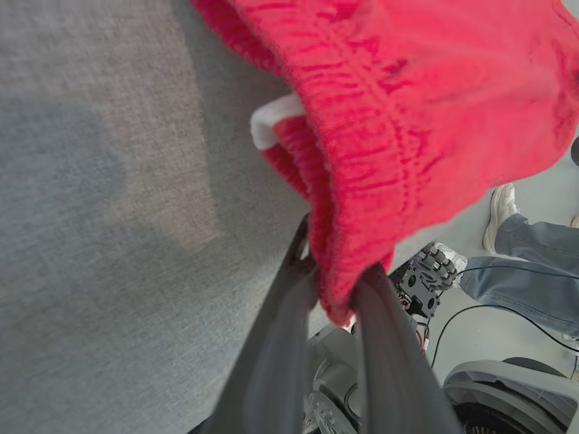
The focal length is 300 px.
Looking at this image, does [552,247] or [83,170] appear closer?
[83,170]

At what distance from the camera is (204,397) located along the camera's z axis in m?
0.14

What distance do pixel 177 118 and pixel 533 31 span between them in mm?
242

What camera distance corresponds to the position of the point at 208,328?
0.13 m

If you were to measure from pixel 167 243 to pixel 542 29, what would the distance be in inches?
10.97

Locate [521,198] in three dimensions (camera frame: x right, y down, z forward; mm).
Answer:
(985, -77, 1146)

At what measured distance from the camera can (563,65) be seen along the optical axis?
192mm

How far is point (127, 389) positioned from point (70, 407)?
0.69 inches

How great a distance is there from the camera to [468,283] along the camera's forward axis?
81.0 centimetres

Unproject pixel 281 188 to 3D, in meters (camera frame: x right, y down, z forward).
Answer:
(-0.003, -0.012, 0.123)

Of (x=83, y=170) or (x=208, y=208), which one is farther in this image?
(x=208, y=208)

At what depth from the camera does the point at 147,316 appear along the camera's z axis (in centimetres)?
10.8

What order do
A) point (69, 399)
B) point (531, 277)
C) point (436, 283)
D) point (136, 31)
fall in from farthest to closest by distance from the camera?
point (531, 277) → point (436, 283) → point (69, 399) → point (136, 31)

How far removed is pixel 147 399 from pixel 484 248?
1.18 m

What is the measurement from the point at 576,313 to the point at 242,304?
0.87 meters

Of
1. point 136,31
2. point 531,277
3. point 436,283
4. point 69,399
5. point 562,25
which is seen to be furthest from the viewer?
point 531,277

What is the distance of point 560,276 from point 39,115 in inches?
37.92

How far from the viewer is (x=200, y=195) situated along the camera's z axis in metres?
0.10

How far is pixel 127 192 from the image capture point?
9.2 cm

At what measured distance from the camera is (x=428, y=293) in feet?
1.83

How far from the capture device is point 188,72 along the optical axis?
0.09 m

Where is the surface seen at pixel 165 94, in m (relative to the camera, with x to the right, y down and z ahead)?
(-0.037, -0.037, 0.090)
